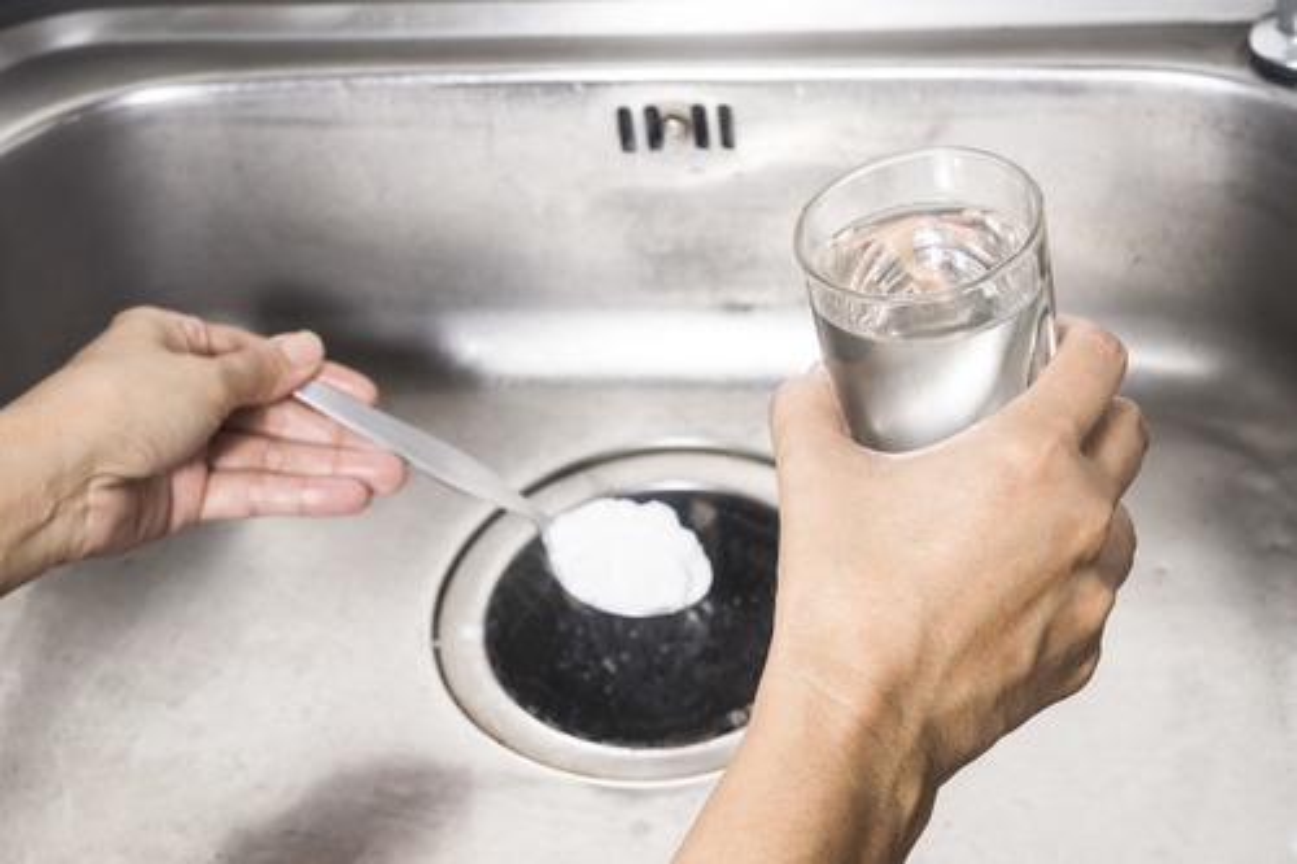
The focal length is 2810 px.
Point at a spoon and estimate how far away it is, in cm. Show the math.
Pixel: (574, 538)
Opposite edges: (294, 393), (704, 595)
Apparent size = sqrt((704 - 294)^2 + (595 - 393)^2) = 457 px
Actual size: about 14.8 cm
Depth = focal length * actual size / apparent size = 2810 * 14.8 / 457 = 91.0 cm
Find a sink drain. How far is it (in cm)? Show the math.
Pixel: (610, 657)
Opposite edges: (473, 720), (776, 528)
Apparent size = sqrt((776 - 473)^2 + (720 - 528)^2) = 359 px
Actual size: about 11.4 cm
Depth = focal length * actual size / apparent size = 2810 * 11.4 / 359 = 89.2 cm
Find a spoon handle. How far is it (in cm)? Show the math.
Pixel: (418, 450)
Opposite edges: (302, 387), (548, 520)
Apparent size = sqrt((548 - 302)^2 + (520 - 387)^2) = 280 px
Actual size: about 9.2 cm
Depth = focal length * actual size / apparent size = 2810 * 9.2 / 280 = 92.3 cm
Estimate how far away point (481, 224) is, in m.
0.992
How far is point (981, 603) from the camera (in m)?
0.674
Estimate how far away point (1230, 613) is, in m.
0.870
